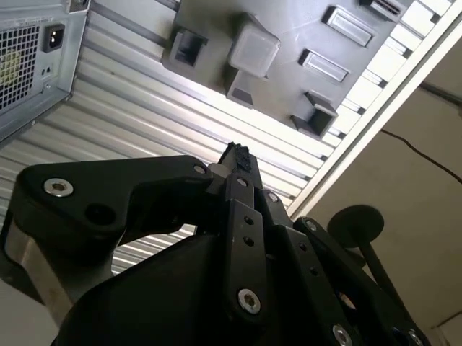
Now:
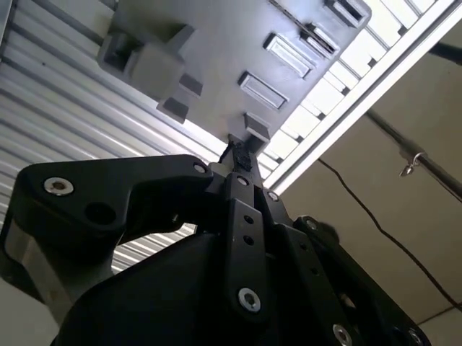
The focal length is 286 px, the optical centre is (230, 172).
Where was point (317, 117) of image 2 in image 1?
[379, 85]
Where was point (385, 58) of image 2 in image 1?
[451, 11]
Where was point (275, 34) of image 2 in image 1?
[334, 6]
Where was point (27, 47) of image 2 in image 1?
[98, 60]
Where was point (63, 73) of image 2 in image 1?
[131, 79]
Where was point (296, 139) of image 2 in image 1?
[357, 112]
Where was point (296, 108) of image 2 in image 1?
[357, 79]
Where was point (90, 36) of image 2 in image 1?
[154, 39]
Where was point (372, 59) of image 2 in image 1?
[435, 14]
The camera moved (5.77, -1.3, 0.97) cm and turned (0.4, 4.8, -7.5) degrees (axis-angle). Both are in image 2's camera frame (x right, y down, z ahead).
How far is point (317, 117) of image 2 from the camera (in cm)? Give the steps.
Match in image 1: (379, 85)
Lens distortion: small
Corrected for the turn = (379, 85) rotated by (-0.4, -4.8, 7.5) degrees = (359, 108)
Disparity in x = 359 - 317 = 42 px
Pixels from centre = 359 - 230 = 129 px
Depth = (focal length * move right - pixels from centre * move ahead) / disparity = (286 * 5.77 - 129 * 0.97) / 42 = (1650.22 - 125.13) / 42 = 1525.09 / 42 = 36.3 cm
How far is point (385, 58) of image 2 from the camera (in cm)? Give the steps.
Match in image 1: (451, 11)
Lens distortion: small
Corrected for the turn = (451, 11) rotated by (-0.4, -4.8, 7.5) degrees = (432, 50)
Disparity in x = 432 - 385 = 47 px
Pixels from centre = 432 - 230 = 202 px
Depth = (focal length * move right - pixels from centre * move ahead) / disparity = (286 * 5.77 - 202 * 0.97) / 47 = (1650.22 - 195.94) / 47 = 1454.28 / 47 = 30.9 cm
